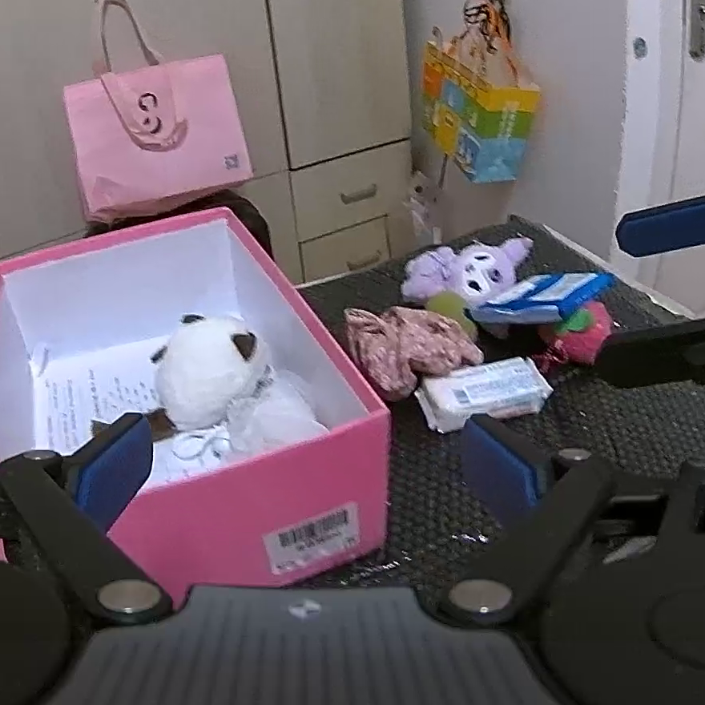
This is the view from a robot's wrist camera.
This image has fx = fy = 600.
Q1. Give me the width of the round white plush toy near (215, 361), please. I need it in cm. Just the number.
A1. 8.0

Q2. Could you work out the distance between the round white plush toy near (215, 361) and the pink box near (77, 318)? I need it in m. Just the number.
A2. 0.166

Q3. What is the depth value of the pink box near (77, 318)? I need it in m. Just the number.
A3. 0.487

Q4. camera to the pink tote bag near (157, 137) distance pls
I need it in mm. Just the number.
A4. 1046

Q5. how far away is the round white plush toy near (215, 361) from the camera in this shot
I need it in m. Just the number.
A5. 0.391

